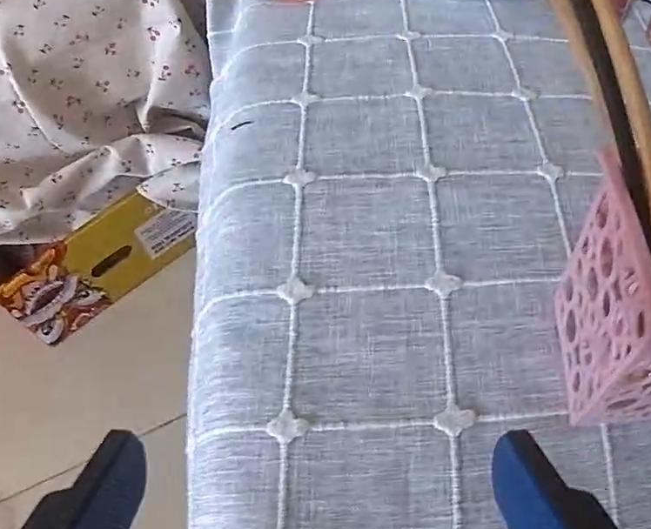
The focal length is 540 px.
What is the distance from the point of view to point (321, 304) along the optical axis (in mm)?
259

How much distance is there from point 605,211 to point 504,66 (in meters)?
0.201

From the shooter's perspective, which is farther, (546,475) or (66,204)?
(66,204)

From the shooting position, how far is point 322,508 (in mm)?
206

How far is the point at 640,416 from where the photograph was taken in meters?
0.205

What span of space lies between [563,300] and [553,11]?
287 mm

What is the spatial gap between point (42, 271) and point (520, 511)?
56.7 cm

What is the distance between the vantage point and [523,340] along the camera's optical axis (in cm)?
24.0

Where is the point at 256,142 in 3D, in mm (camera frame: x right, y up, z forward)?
(-42, 76, 323)

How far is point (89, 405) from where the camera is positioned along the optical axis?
576mm

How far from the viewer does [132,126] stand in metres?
0.555

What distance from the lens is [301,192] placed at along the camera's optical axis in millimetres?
296

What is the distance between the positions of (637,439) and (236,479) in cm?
18.3

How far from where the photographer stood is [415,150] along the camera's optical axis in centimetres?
30.8

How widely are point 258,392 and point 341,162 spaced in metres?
0.142

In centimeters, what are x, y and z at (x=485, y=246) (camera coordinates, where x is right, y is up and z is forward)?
(8.3, 1.0, 26.9)

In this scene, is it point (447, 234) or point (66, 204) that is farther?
point (66, 204)

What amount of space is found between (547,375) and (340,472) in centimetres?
10.5

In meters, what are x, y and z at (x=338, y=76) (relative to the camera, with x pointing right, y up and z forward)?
(0.009, 0.129, 0.351)

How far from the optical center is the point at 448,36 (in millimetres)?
370

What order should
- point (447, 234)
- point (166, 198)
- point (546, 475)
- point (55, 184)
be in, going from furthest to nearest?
point (166, 198)
point (55, 184)
point (447, 234)
point (546, 475)

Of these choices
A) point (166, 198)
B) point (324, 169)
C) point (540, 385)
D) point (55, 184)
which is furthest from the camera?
point (166, 198)

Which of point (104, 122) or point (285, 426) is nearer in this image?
point (285, 426)
